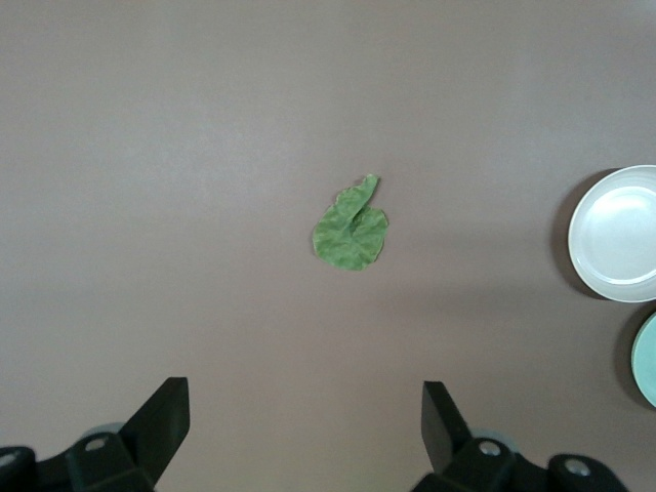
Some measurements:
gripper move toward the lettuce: 3.9 cm right; 5.6 cm up; 44.1 cm forward.
